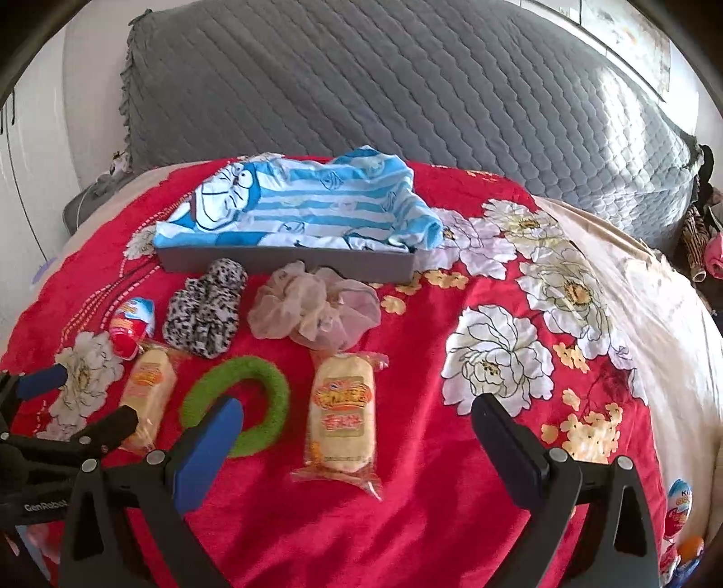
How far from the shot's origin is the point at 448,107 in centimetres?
50.2

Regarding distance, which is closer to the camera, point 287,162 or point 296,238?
point 296,238

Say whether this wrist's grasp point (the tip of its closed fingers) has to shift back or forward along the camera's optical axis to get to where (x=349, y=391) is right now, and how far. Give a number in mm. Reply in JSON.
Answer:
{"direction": "forward", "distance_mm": 36}

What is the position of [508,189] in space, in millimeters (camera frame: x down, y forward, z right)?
(-224, 410, 267)

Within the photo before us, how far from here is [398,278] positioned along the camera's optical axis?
25.6 cm

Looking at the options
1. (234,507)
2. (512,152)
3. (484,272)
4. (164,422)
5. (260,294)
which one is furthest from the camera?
(512,152)

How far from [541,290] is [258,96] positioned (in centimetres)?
66.5

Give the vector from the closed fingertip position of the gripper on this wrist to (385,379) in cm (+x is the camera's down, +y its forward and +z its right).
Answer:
(0.9, 6.3, 1.8)

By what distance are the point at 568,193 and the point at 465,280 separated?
54.3 centimetres

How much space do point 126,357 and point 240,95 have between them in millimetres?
603

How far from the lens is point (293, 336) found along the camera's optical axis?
0.648 feet

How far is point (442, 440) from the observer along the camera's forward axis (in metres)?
0.162

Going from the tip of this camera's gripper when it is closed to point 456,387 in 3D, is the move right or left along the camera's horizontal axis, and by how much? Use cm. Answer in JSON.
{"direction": "right", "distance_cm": 6.8}

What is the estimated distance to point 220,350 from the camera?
0.198m

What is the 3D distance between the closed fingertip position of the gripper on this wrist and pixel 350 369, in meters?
0.046

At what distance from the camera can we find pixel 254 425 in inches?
6.52

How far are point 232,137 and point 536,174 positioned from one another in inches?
28.81

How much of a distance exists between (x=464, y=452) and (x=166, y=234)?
35.3 cm

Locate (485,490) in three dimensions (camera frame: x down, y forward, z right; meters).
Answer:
(0.110, 0.134, 0.079)

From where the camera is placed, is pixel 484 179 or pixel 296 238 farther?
pixel 484 179

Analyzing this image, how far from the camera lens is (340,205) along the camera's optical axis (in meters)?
0.353

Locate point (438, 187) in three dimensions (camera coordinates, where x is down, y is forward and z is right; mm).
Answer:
(-200, 394, 124)

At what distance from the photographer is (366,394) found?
165 millimetres

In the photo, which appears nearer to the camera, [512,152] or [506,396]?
[506,396]

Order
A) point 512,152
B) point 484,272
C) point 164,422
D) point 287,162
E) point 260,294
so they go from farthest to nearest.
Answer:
point 512,152 > point 287,162 > point 484,272 > point 260,294 > point 164,422

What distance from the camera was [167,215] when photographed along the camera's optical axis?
35.3 cm

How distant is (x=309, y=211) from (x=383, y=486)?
1.068 feet
